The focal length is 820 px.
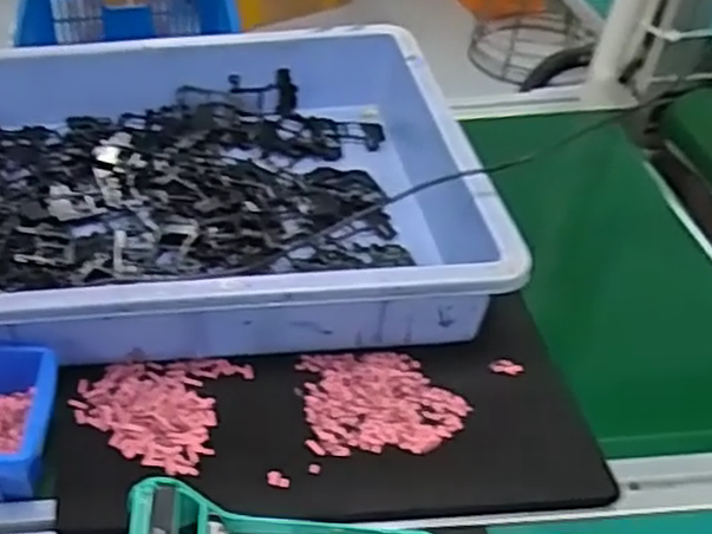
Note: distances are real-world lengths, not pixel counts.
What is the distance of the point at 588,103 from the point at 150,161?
1.435 ft

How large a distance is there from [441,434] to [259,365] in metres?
0.131

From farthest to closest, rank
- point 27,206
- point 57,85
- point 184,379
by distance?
point 57,85, point 27,206, point 184,379

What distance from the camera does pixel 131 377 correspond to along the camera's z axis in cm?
54.7

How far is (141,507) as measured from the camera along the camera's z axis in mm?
402

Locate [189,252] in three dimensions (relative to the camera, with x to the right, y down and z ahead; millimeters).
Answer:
(-132, -11, 634)

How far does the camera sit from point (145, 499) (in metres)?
0.406

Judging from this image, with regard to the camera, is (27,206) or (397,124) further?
(397,124)

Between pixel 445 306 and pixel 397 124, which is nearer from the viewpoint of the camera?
pixel 445 306

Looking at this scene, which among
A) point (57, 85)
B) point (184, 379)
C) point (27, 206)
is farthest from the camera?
point (57, 85)

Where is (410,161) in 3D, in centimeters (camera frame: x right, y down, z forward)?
(4.0, -9.1, 76.8)

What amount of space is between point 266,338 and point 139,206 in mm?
184

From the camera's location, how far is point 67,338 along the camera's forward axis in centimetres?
52.4

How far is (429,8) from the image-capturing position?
8.774 feet

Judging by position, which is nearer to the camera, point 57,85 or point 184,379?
point 184,379

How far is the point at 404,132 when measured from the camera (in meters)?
0.808

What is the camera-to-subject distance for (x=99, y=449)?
502 millimetres

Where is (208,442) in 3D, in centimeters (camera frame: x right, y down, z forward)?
(-9.6, 11.3, 51.7)

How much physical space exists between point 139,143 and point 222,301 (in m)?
0.272

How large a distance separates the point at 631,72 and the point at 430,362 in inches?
17.23

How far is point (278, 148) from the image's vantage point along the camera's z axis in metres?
0.766

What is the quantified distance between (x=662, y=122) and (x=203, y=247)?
0.495m

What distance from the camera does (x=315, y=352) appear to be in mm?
587
